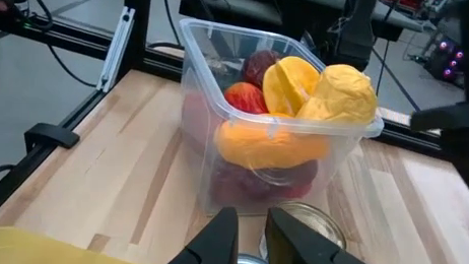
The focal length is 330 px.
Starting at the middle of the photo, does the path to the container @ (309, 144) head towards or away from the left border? away from
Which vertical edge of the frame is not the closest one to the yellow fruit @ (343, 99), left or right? left
